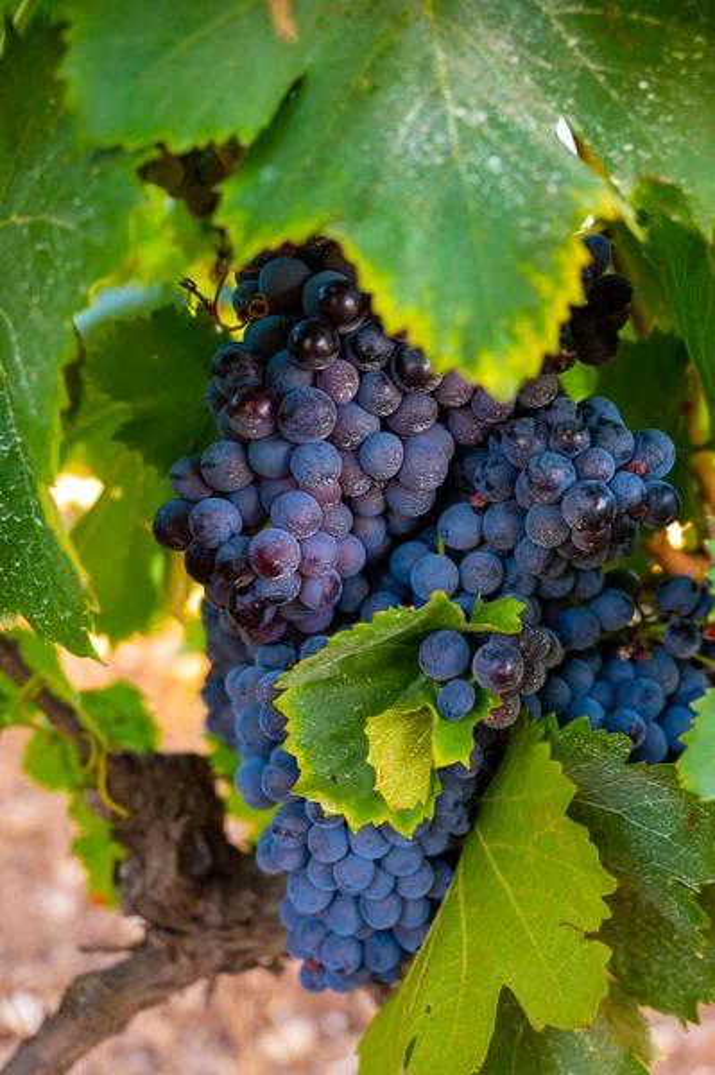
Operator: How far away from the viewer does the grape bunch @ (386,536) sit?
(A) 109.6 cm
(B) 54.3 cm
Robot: (B) 54.3 cm
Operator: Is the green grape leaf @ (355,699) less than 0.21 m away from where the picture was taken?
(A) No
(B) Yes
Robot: (A) No
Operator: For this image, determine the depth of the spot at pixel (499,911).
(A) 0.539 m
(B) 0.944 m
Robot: (A) 0.539 m
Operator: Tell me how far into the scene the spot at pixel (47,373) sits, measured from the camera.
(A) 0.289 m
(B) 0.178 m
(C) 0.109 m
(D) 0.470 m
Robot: (D) 0.470 m
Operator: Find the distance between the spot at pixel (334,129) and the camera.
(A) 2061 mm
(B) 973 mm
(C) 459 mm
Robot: (C) 459 mm
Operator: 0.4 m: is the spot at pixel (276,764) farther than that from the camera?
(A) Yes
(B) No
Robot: (A) Yes
